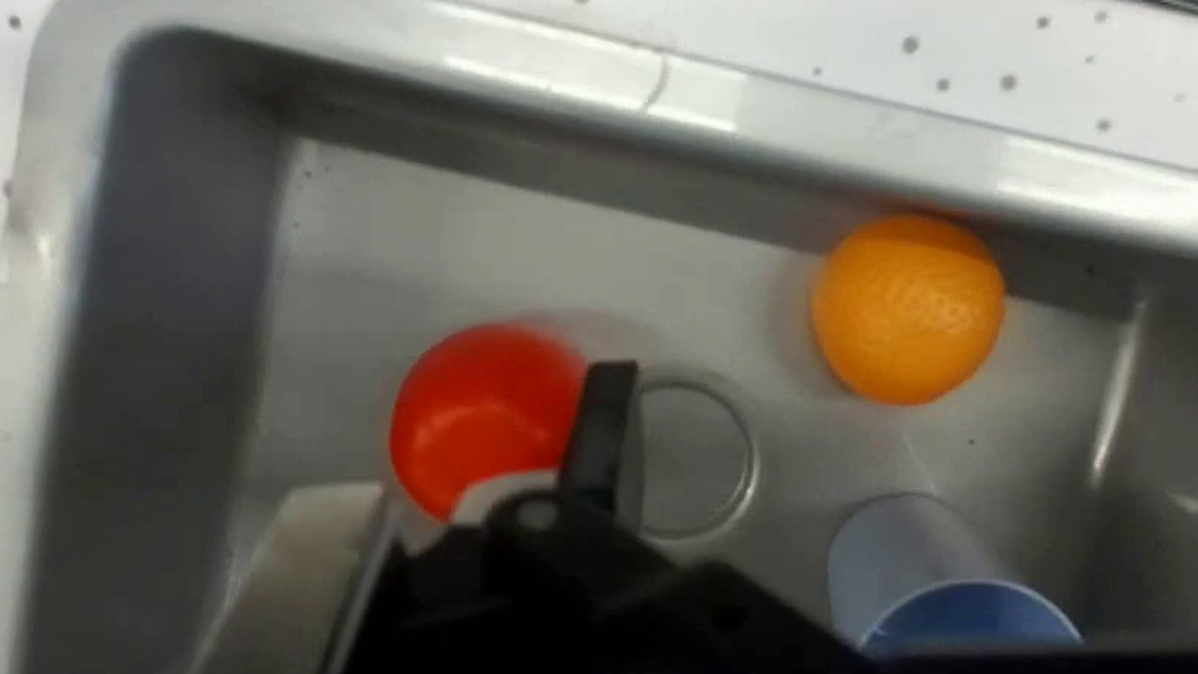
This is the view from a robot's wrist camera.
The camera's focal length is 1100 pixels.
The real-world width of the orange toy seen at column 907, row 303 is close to 4.1 cm.
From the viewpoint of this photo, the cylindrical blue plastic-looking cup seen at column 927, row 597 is 20.5 cm away.
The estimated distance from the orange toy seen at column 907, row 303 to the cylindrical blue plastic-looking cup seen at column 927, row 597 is 6.0 cm.
